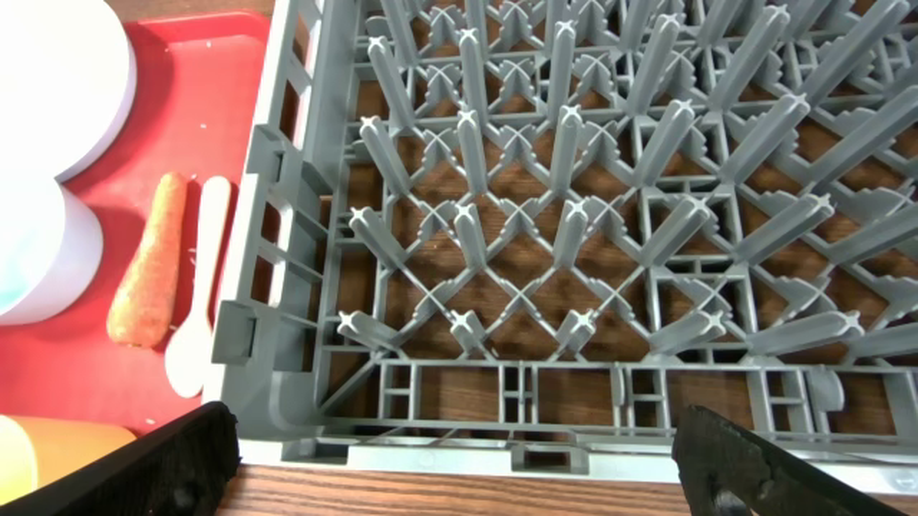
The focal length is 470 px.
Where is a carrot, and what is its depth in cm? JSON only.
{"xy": [138, 321], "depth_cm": 29.5}
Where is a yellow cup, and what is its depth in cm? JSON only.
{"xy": [49, 446], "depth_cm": 23.2}
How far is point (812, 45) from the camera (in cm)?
30.8
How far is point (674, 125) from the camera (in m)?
0.230
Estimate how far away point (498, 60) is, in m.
0.338
